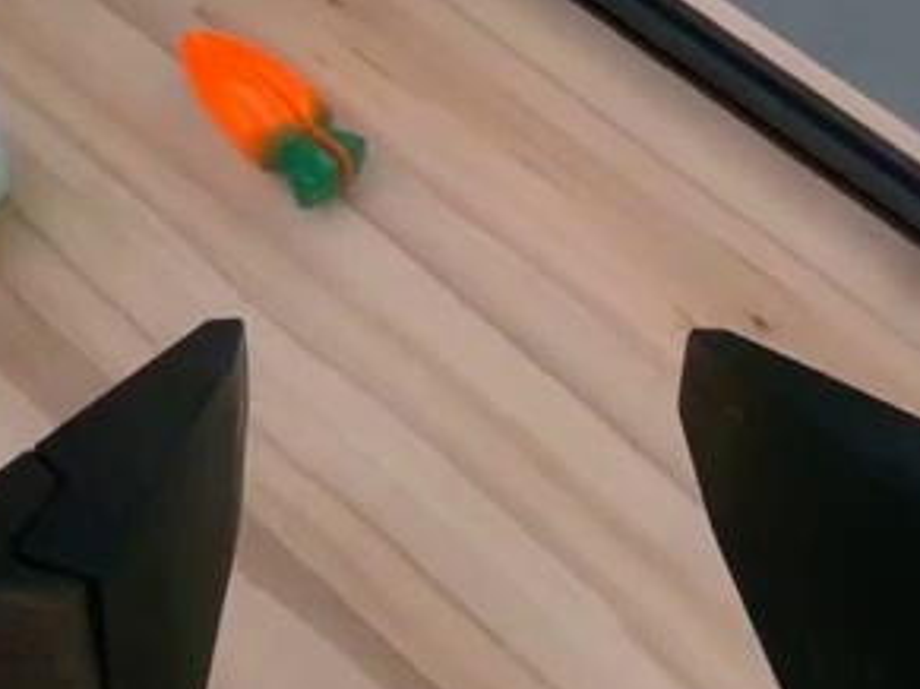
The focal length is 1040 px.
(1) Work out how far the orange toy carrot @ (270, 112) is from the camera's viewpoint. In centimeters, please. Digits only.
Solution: 41
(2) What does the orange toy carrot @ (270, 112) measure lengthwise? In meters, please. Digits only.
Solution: 0.09
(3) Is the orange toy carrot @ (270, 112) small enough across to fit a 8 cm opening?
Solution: Yes
